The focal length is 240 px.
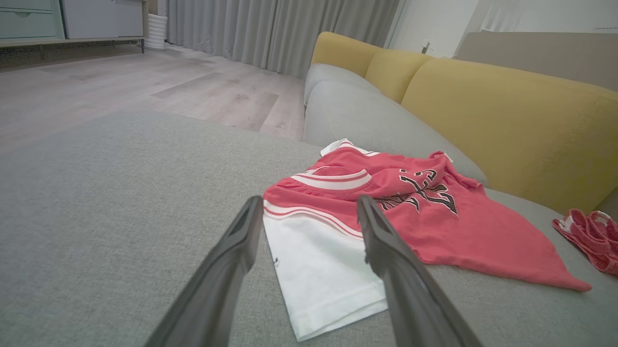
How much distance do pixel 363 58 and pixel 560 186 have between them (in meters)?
2.356

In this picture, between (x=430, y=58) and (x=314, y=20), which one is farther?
(x=314, y=20)

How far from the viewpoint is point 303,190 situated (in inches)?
11.19

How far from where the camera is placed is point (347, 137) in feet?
2.233

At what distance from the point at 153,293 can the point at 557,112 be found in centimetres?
96.5

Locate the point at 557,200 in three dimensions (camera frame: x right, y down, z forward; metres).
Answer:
(0.741, 0.051, 0.668)

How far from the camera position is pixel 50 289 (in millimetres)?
151

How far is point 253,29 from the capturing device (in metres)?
3.184

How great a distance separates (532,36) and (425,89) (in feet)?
1.679

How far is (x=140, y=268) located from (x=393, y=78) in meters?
1.988

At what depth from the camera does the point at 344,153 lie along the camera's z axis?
0.357m

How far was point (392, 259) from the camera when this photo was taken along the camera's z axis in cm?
7.5

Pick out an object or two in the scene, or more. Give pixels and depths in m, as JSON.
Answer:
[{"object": "garment", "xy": [425, 217], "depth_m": 0.304}]

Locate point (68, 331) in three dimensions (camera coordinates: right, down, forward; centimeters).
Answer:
(-15.0, 9.3, 13.7)

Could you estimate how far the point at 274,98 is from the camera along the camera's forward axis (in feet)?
7.057

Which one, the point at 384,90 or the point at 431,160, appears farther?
the point at 384,90

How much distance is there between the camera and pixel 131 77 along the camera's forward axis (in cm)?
165.9

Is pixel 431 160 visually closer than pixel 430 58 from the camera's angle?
Yes
